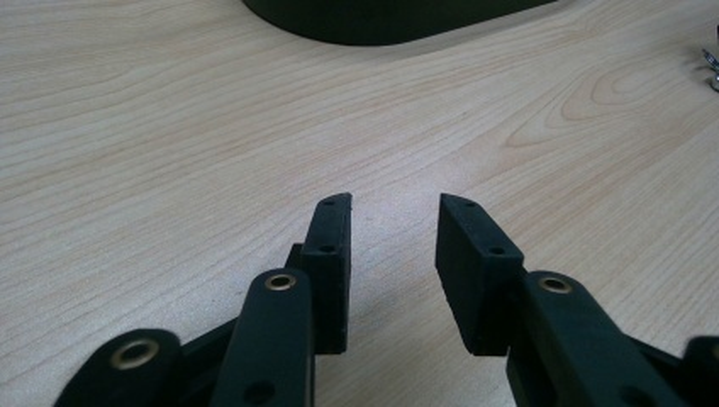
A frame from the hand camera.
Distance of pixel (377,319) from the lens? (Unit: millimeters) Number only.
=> 125
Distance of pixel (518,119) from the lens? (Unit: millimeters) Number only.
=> 194
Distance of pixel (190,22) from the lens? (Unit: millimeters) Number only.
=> 210
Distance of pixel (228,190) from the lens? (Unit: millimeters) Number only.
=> 148
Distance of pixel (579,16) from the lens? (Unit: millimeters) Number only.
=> 271
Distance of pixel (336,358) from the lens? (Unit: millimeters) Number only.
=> 116
